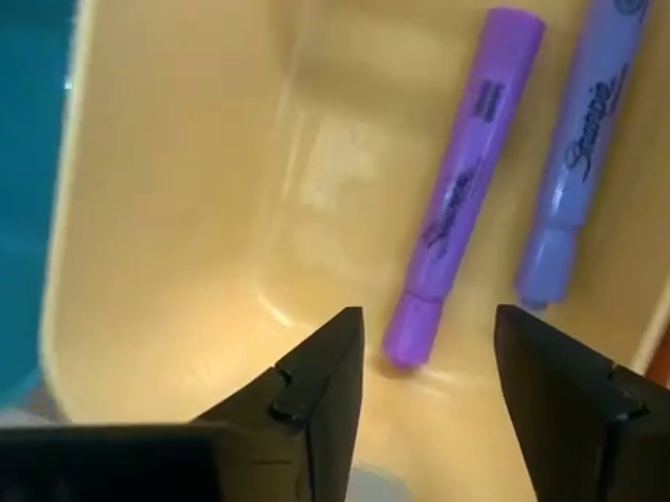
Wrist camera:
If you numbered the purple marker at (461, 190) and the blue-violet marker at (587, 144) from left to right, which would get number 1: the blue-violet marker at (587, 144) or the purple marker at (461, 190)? the purple marker
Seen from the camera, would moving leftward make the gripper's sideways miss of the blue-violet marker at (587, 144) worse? yes
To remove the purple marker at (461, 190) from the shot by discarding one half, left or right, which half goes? right
